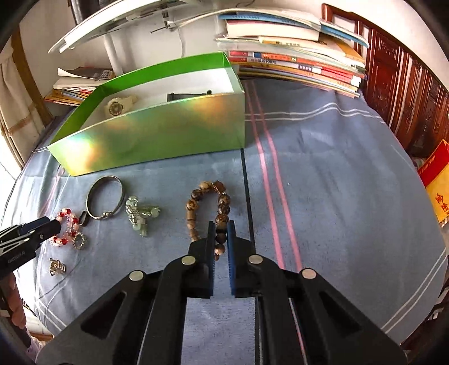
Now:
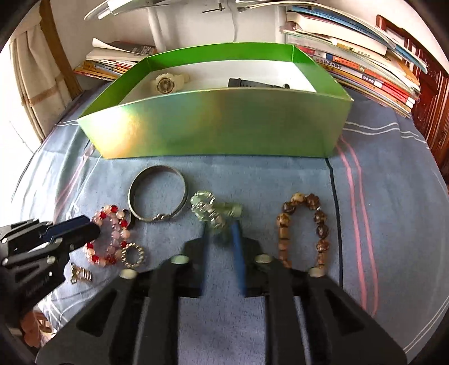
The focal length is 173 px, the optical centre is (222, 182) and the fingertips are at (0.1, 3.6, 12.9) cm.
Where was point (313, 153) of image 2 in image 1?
[226, 146]
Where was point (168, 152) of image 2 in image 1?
[116, 164]
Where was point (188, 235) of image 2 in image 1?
[126, 226]
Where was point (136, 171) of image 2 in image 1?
[92, 183]
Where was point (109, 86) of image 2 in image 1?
[72, 113]
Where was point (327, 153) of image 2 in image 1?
[242, 144]
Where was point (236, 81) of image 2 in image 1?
[170, 96]
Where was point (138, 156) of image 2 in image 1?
[96, 171]
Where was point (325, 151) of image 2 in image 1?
[240, 142]
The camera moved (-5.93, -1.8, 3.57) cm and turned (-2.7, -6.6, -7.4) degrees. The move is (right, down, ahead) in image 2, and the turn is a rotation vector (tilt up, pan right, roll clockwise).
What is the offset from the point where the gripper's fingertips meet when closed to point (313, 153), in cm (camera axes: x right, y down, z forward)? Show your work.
In image 1: (226, 146)
Lens distortion: too large to triangulate
Depth by eye ≈ 15.4 cm
Right of the camera ≈ 9.2 cm
Down from the camera ≈ -2.9 cm
Offset = (right, down, depth) - fingertips = (9.2, -2.9, 15.4) - (0.1, 3.6, 12.9) = (9.1, -6.5, 2.5) cm
Would closing now pinch that exact spot? no
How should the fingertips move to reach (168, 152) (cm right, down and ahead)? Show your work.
In image 1: (116, 164)
Lens distortion: too large to triangulate
Depth by eye ≈ 17.5 cm
Right of the camera ≈ -5.7 cm
Down from the camera ≈ -3.2 cm
Offset = (right, down, depth) - fingertips = (-5.7, -3.2, 17.5) - (0.1, 3.6, 12.9) = (-5.8, -6.8, 4.6) cm
Would closing now pinch that exact spot? no
